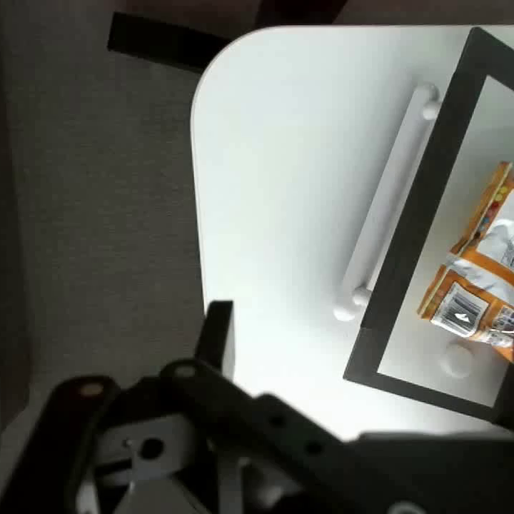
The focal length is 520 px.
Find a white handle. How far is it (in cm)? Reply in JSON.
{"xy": [422, 111], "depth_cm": 41.3}
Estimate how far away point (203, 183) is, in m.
0.41
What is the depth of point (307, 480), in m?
0.08
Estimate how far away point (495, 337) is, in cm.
37.1
